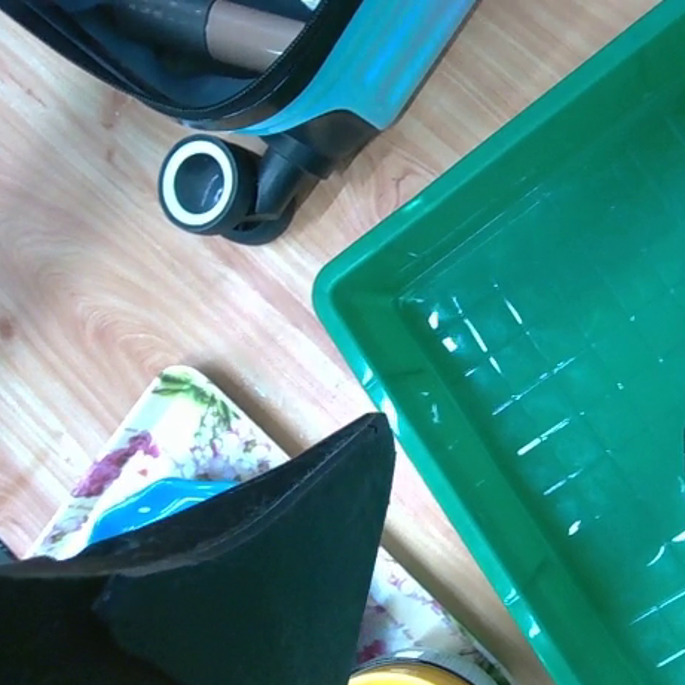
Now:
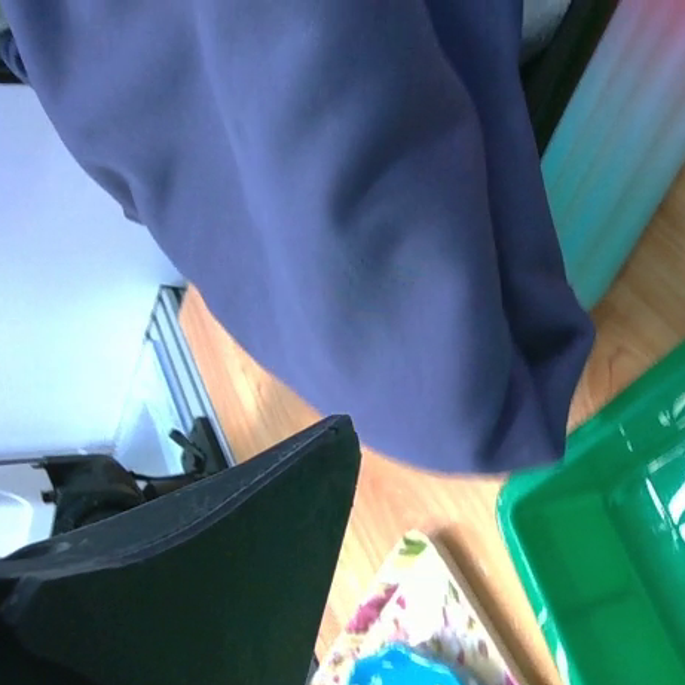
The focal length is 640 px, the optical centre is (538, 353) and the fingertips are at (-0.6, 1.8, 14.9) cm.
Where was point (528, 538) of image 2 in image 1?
[346, 318]
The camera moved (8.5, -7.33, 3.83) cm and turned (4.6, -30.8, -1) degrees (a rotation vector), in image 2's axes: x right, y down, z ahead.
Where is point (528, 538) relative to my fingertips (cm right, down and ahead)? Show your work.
In image 1: (346, 318)
Lens distortion: small
With the camera's turn undone = (346, 318) rotated by (-4.6, 30.8, 1) degrees = (699, 371)
Parallax in x = 699 - 528 = 171 px
Pixels from centre = 699 - 538 = 161 px
Depth = (focal length * move right - pixels from centre * move ahead) / parallax = (640 * 8.5 - 161 * 3.83) / 171 = (5440 - 616.63) / 171 = 4823.37 / 171 = 28.2 cm
Right of the camera = (x - centre x) * depth / focal length = (528 - 538) * 28.2 / 640 = -0.4 cm
Down from the camera = (y - centre y) * depth / focal length = (538 - 353) * 28.2 / 640 = 8.2 cm
Offset = (right, down, depth) - fingertips = (-0.4, 8.2, 28.2) - (-0.6, 1.8, 14.9) = (0.2, 6.4, 13.3) cm
Between the fingers? no
